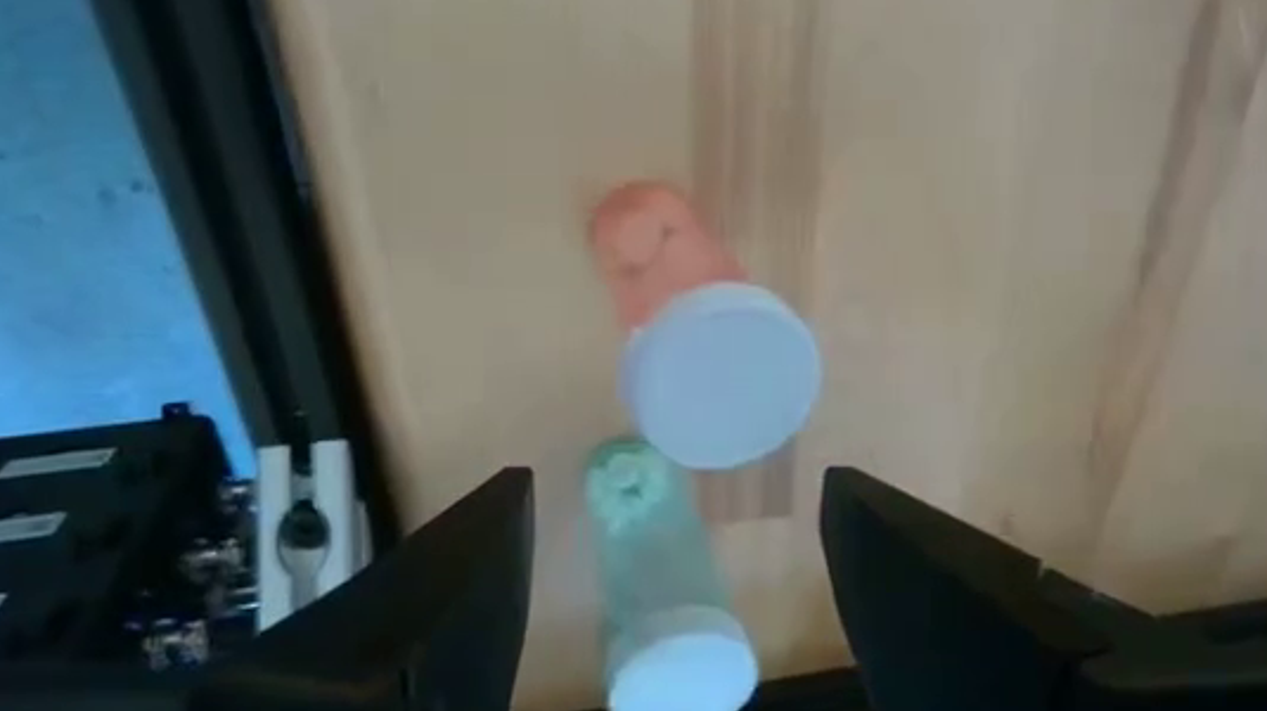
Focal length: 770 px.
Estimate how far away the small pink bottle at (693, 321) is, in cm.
10.4
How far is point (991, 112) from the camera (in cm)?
15.2
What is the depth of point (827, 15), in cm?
13.9
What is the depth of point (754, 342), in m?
0.098
